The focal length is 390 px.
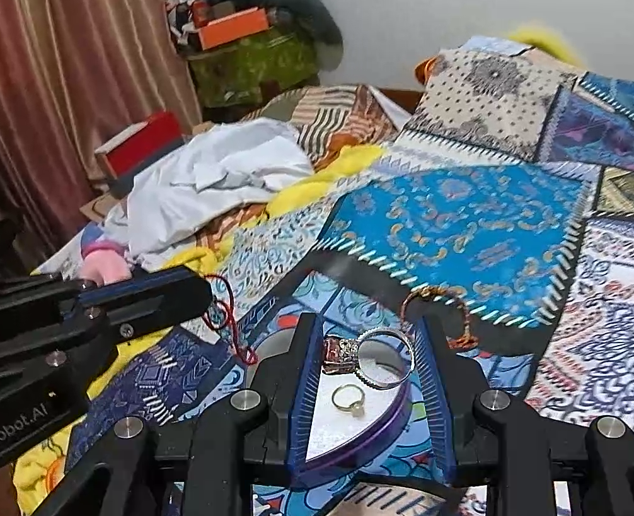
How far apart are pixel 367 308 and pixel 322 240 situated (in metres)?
0.09

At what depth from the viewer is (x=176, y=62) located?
1.58 meters

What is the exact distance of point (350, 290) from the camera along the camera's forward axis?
30.3 cm

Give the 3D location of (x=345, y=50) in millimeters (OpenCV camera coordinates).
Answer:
(111, -957, 1620)

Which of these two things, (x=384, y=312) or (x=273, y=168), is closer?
(x=384, y=312)

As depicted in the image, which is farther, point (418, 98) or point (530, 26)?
point (530, 26)

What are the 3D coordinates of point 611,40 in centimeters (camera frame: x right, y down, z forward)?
(100.6, -75.1, 90.2)

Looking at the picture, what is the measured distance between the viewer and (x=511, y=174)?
39.2 cm

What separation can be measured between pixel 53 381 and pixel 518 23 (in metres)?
1.56

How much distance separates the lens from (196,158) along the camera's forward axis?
2.775ft

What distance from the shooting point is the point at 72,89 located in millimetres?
1351

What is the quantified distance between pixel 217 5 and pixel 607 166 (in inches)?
59.54

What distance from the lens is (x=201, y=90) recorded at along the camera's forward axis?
165.8cm

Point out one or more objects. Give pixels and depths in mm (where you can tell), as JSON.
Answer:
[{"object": "silver bangle", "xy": [386, 360]}, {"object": "gold ring", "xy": [348, 398]}, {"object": "purple leaf-shaped tray", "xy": [370, 436], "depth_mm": 192}]

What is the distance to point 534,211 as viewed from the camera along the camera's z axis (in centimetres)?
32.5

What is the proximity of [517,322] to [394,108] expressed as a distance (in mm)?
853

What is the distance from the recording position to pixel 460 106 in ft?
1.86
